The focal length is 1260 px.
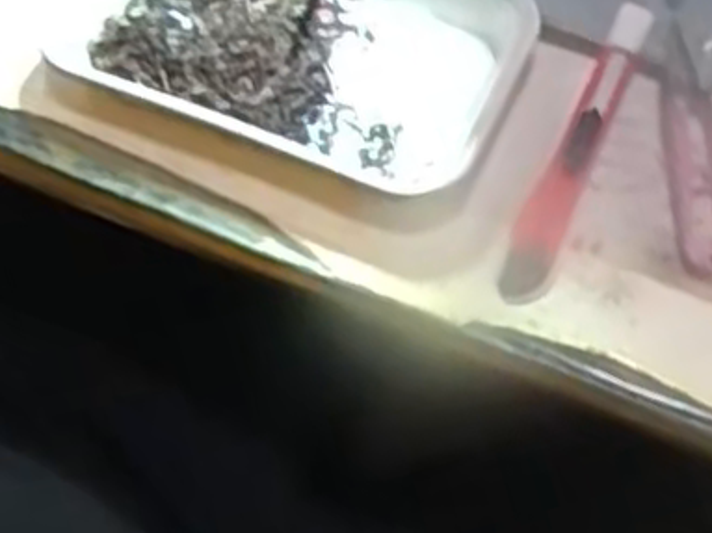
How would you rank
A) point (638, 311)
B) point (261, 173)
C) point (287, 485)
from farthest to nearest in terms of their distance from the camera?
1. point (287, 485)
2. point (261, 173)
3. point (638, 311)

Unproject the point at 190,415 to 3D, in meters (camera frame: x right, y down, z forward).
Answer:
(-0.076, 0.068, 0.586)

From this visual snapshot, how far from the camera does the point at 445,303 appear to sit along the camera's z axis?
451mm

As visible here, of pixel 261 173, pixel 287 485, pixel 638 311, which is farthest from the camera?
pixel 287 485

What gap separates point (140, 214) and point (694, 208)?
0.697 feet

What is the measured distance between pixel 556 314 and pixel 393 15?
16.0 centimetres

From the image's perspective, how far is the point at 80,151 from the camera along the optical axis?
506 mm

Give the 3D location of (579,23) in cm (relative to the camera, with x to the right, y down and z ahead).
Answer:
(8.8, -9.6, 49.2)

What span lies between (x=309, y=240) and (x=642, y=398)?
0.135 meters

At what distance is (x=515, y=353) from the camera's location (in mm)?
437

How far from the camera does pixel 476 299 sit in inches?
17.65

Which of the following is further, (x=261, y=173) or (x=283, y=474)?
(x=283, y=474)

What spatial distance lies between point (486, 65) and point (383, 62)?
0.137ft

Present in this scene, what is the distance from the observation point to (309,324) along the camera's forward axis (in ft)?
2.013

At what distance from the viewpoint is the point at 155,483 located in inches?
22.41

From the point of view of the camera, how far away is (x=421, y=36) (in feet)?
1.694

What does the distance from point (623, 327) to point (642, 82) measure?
10.8 centimetres

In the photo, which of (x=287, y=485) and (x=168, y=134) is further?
(x=287, y=485)

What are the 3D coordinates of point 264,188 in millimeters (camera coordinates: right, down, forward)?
(-35, -30, 482)

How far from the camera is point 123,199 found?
495 mm

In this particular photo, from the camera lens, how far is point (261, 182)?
0.484 metres

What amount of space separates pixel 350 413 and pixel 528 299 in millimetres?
175
